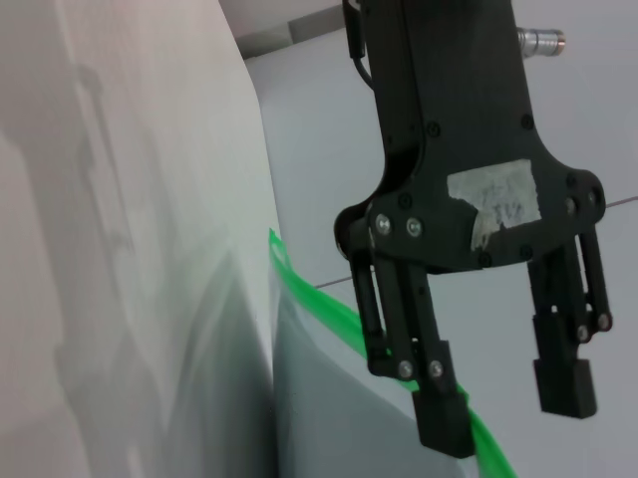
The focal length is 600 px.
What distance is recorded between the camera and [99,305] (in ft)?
0.687

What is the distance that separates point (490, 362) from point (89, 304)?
44.0cm

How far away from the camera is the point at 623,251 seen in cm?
57.7

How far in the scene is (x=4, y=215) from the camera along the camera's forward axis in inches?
6.66

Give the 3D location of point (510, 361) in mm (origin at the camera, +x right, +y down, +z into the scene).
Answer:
(170, 112, 559)

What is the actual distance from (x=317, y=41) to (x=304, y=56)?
28mm

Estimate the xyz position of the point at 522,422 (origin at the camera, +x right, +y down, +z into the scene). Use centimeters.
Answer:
(17.3, 16.0, 53.4)

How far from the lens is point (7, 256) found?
16.6 cm

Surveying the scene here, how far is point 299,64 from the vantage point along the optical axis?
2.697 ft

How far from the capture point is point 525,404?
0.540 metres

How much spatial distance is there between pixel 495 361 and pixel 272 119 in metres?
0.426

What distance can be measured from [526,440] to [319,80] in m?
0.508

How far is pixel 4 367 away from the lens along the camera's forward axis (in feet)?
0.505

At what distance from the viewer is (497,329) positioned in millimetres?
575

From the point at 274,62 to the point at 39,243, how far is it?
0.697m

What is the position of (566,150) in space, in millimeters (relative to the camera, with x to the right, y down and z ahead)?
(264, -98, 667)

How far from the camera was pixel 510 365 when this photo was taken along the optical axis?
21.98 inches
